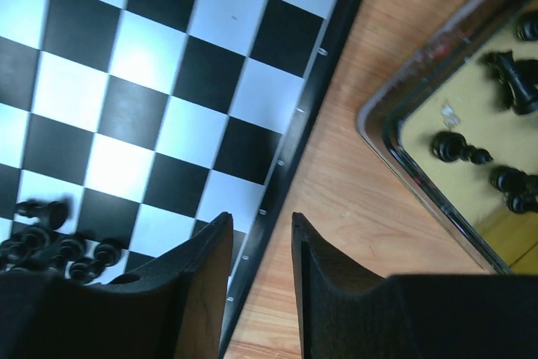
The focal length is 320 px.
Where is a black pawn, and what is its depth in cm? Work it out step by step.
Location: (452, 149)
Edge pixels: (431, 145), (485, 149)
Size in pixels = sqrt((485 - 431)^2 + (149 - 145)^2) = 54 px
Real size ≈ 3.2 cm
Distance = focal length * real size / size in pixels = 320 * 3.2 / 54 = 19.0 cm
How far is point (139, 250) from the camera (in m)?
0.19
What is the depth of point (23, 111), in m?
0.16
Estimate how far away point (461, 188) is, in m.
0.22
